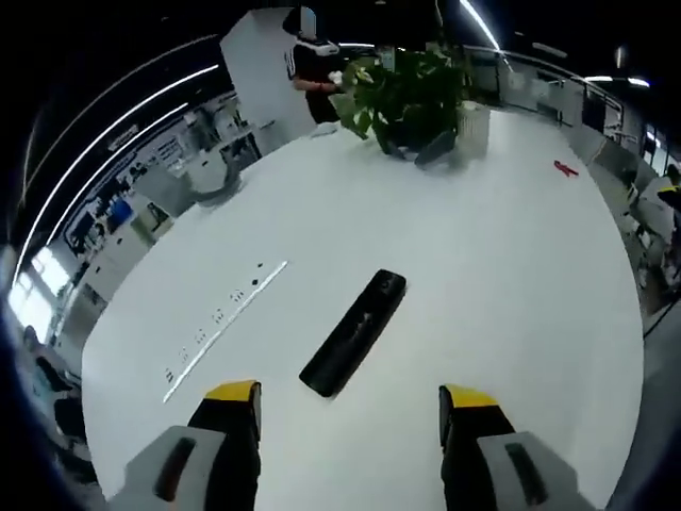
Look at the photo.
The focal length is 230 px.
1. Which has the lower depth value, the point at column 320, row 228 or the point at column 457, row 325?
In the depth comparison of the point at column 320, row 228 and the point at column 457, row 325, the closer one is the point at column 457, row 325.
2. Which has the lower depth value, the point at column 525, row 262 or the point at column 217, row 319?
In the depth comparison of the point at column 525, row 262 and the point at column 217, row 319, the closer one is the point at column 525, row 262.
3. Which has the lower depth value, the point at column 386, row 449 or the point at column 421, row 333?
In the depth comparison of the point at column 386, row 449 and the point at column 421, row 333, the closer one is the point at column 386, row 449.
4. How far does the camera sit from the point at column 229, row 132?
From the lens, the point at column 229, row 132 is about 205.0 centimeters away.
